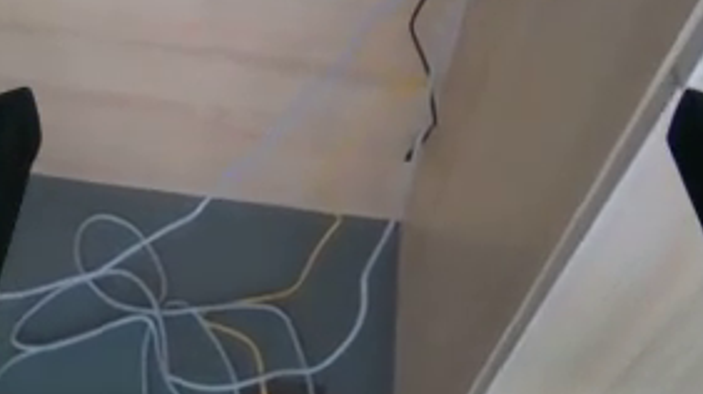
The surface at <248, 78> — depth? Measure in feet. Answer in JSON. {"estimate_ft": 3.7}
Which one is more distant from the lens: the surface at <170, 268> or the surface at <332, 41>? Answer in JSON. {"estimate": "surface at <170, 268>"}
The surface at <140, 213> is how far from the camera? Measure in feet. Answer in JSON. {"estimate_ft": 4.3}
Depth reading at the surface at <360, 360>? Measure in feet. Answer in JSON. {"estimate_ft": 4.0}
